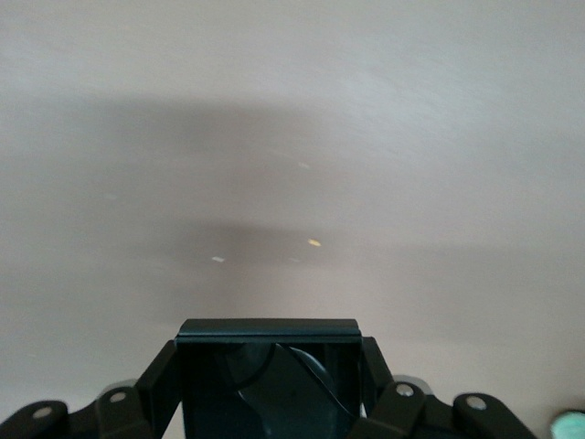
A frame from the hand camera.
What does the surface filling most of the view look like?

Smooth, plain, slightly shiny and light grey

what depth is the spot at (x=274, y=383) at
(Unit: m) Roughly is fine.

Maybe 0.14 metres.

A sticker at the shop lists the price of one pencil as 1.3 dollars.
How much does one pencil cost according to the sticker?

One pencil costs 1.3 dollars.

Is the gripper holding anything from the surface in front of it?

No, nothing that I can see

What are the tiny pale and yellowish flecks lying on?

A smooth greyish surface

